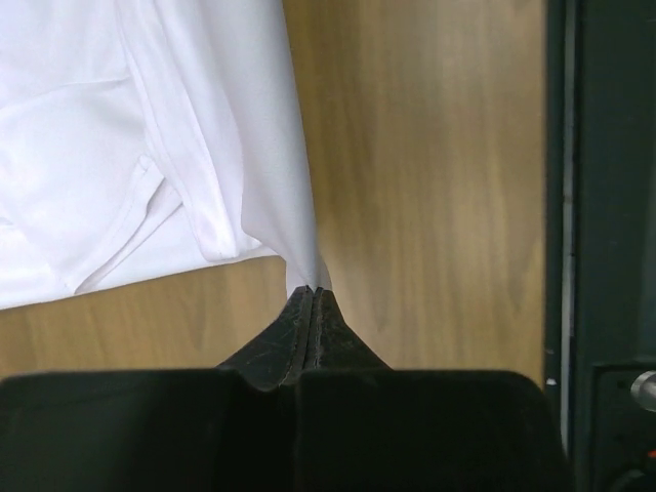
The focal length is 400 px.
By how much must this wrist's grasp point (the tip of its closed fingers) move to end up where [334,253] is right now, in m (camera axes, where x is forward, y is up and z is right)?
(0.125, 0.015, 0.008)

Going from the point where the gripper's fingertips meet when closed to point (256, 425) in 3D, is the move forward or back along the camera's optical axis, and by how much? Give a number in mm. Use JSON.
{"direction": "back", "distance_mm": 102}

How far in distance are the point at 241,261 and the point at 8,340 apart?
0.201 m

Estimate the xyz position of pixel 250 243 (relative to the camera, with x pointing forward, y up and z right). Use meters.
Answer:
(0.257, 0.005, -0.051)

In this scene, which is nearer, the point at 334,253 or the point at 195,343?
the point at 334,253

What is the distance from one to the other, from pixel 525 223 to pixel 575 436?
160 millimetres

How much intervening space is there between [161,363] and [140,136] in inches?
6.52

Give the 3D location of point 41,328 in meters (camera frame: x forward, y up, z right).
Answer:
(0.306, -0.059, -0.223)

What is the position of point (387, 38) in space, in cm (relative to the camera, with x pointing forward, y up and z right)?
(24.7, 13.2, 3.5)

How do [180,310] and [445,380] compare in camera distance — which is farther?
[180,310]

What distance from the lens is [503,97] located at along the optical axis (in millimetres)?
247

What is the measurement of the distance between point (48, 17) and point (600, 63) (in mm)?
346

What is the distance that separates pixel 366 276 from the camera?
0.905 ft

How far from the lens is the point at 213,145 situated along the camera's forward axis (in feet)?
0.821

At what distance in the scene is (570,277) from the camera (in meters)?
0.263

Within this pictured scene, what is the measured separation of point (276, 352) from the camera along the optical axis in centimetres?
8.6

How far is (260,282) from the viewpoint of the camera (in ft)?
0.929

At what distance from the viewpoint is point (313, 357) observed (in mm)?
84

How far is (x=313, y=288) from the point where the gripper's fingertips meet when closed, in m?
0.007

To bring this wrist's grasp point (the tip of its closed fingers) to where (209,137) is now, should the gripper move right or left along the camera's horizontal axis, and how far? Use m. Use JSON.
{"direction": "left", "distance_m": 0.070}

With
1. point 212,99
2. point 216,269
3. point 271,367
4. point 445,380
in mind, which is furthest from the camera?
point 216,269

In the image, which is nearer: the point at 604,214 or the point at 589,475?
the point at 604,214

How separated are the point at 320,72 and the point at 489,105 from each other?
0.108 m

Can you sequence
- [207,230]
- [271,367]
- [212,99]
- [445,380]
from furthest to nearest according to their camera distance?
[207,230]
[212,99]
[271,367]
[445,380]

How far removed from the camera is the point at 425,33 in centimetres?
24.4

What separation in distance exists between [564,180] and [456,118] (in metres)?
0.079

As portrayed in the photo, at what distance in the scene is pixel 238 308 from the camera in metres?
0.289
